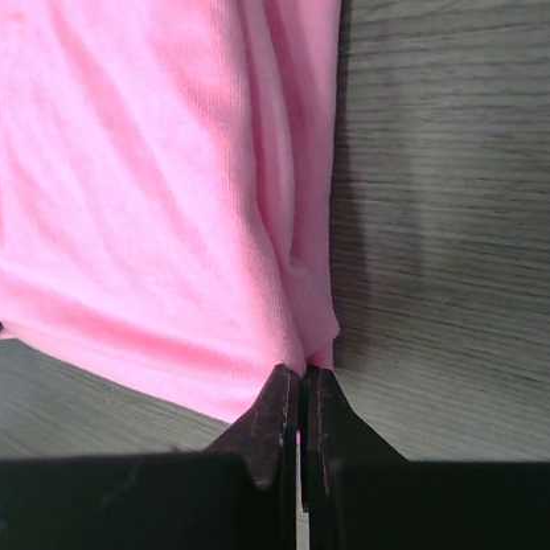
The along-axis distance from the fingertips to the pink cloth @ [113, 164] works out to 6 cm.
